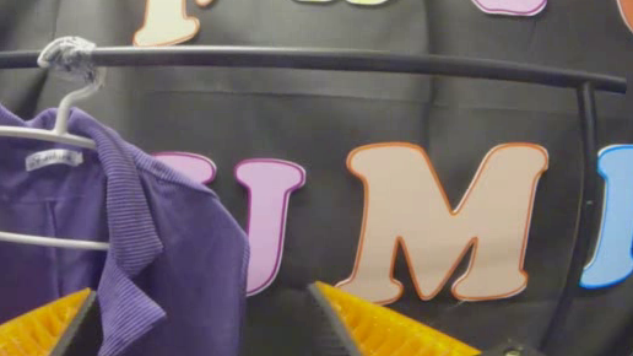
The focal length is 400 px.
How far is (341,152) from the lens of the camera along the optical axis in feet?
2.106

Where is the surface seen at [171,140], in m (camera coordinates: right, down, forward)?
(-0.272, -0.078, 0.696)

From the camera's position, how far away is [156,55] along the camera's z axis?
0.900 ft

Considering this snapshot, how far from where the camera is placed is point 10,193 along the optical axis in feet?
0.743

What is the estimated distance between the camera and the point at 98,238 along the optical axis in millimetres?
269

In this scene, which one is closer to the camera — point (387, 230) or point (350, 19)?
point (387, 230)

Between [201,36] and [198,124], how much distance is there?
240mm

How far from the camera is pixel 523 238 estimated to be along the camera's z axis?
0.591 metres

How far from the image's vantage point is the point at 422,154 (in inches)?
23.78

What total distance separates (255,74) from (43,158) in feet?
1.638

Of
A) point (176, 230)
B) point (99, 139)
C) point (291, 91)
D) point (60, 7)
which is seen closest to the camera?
point (99, 139)

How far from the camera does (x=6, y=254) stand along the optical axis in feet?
0.704

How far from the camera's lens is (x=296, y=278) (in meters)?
0.620

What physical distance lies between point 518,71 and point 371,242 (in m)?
0.387

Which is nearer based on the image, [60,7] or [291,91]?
[291,91]

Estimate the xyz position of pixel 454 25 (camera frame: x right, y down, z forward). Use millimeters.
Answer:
(293, -319, 692)

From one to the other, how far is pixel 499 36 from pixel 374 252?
51.5 cm

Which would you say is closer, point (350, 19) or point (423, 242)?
point (423, 242)

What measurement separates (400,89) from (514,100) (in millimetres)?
220

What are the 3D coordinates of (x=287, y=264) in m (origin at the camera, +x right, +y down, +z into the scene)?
(-0.041, 0.159, 0.625)

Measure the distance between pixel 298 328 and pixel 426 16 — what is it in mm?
675

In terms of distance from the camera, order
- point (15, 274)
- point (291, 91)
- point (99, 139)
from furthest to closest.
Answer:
point (291, 91)
point (99, 139)
point (15, 274)

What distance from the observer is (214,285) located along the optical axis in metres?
0.383
